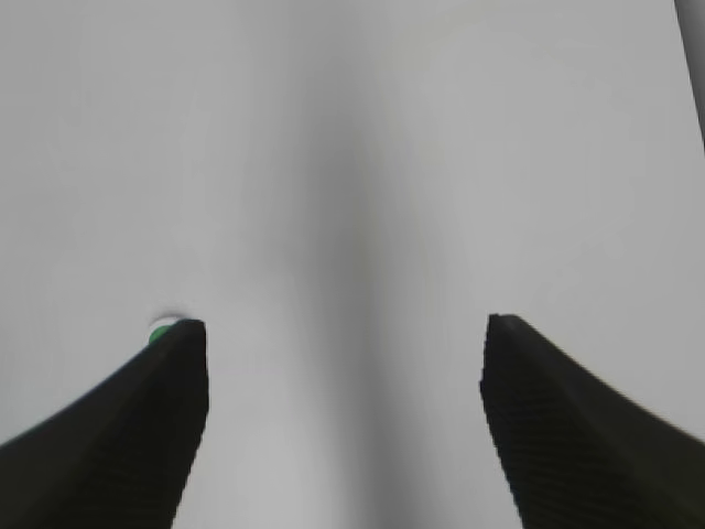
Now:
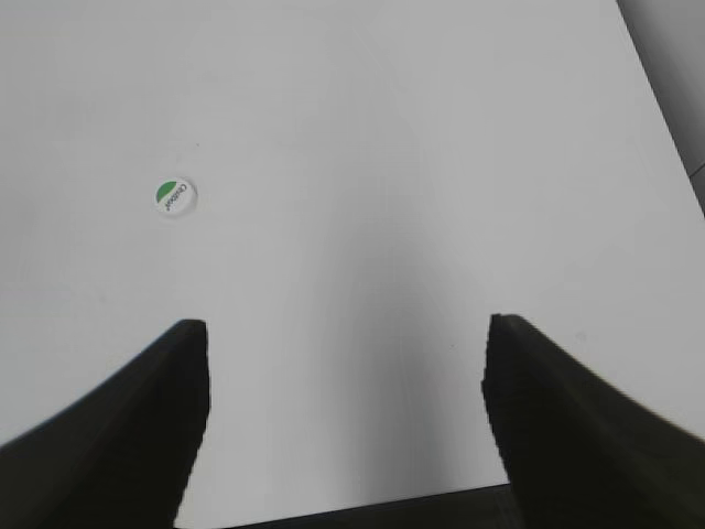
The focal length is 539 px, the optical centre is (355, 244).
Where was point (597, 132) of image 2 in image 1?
[658, 255]
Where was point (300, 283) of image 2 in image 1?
[319, 437]
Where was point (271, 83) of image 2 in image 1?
[282, 174]
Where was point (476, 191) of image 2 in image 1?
hidden
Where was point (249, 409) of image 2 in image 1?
out of view
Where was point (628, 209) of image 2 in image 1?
[678, 352]
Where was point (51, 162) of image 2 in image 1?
[12, 280]
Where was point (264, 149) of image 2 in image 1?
[276, 266]
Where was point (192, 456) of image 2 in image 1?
on the gripper
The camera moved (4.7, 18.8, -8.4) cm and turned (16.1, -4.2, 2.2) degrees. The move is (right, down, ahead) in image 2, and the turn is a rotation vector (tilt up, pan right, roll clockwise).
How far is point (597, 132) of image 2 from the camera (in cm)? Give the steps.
Match in image 1: (658, 255)
Lens distortion: small
With the camera's turn undone = (658, 255) rotated by (-16.1, 4.2, -2.2) degrees = (731, 402)
Disparity in y = 402 − 132 = 270 px
Pixels from centre = 402 − 244 = 158 px
Depth = (focal length × move down − pixels from centre × move ahead) ÷ disparity = (539 × 18.8 − 158 × (-8.4)) ÷ 270 = (10133.2 − (-1327.2)) ÷ 270 = 11460.4 ÷ 270 = 42.4 cm
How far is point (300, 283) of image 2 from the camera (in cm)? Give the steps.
Match in image 1: (319, 437)
Lens distortion: small
With the camera's turn undone = (319, 437) rotated by (-16.1, 4.2, -2.2) degrees = (368, 633)
Disparity in y = 633 − 283 = 350 px
Pixels from centre = 633 − 244 = 389 px
Depth = (focal length × move down − pixels from centre × move ahead) ÷ disparity = (539 × 18.8 − 389 × (-8.4)) ÷ 350 = (10133.2 − (-3267.6)) ÷ 350 = 13400.8 ÷ 350 = 38.3 cm
